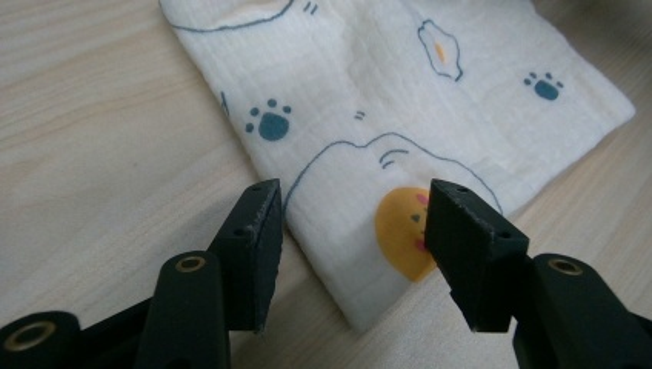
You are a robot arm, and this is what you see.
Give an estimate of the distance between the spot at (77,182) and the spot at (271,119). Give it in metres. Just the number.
0.066
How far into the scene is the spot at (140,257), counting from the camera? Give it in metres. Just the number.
0.103
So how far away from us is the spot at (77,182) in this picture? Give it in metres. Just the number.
0.107
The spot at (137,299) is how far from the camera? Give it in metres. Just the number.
0.098
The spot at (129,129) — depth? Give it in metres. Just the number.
0.117
